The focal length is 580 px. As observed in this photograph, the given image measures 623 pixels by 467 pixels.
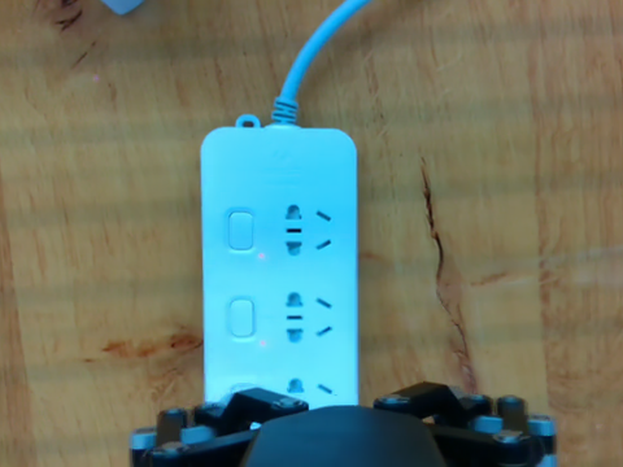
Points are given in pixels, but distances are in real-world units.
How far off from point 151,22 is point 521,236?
0.223 m

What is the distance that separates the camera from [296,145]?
0.922 feet

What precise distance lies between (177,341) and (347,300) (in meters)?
0.096

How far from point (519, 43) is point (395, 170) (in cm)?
9.3

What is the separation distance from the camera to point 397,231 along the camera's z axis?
12.27 inches

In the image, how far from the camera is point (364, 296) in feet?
1.029

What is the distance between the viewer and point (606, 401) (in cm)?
31.7

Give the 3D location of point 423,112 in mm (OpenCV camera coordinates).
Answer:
(59, -64, 308)

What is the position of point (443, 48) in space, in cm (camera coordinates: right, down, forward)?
(6.9, -9.7, 30.6)

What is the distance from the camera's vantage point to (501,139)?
1.011ft

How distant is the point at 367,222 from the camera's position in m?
0.311

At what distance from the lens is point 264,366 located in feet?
0.940

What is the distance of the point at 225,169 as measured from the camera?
28.2cm

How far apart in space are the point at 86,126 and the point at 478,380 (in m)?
0.247

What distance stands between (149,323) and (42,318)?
55mm

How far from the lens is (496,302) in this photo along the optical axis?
314 millimetres

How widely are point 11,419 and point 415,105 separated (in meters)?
0.269

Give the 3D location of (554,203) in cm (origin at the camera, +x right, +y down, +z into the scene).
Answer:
(13.1, -1.6, 31.0)
